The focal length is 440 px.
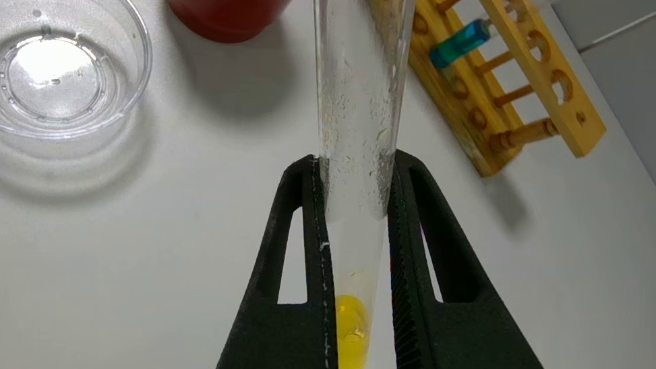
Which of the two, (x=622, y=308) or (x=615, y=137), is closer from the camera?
(x=622, y=308)

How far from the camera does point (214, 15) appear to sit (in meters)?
0.241

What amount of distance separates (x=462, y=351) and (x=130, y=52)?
0.240 m

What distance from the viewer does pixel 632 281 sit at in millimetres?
427

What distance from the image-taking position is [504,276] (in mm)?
349

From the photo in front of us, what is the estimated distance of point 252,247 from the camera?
0.259 m

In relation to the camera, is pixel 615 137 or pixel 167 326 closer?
pixel 167 326

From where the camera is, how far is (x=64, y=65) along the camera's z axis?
0.229 meters

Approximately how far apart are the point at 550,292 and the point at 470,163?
0.428ft

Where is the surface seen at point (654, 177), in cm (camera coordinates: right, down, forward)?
(35.1, -0.7, 47.6)

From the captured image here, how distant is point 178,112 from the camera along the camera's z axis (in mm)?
254

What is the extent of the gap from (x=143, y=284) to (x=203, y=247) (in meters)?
0.037

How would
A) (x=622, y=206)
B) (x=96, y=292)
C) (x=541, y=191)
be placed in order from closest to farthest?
(x=96, y=292) → (x=541, y=191) → (x=622, y=206)

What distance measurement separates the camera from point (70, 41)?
9.15 inches

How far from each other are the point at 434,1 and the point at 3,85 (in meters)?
0.298

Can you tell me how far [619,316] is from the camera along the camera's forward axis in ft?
1.337

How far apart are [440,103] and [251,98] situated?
15.2 cm

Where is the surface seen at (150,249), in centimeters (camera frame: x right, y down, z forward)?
(-9.5, 3.5, 23.2)

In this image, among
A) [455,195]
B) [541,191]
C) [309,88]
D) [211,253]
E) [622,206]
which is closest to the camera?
[211,253]

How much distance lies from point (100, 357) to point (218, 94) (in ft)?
0.516

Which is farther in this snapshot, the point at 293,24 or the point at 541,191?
the point at 541,191

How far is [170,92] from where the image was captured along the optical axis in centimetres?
25.4

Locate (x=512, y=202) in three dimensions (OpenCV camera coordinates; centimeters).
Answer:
(15.4, 1.5, 37.0)
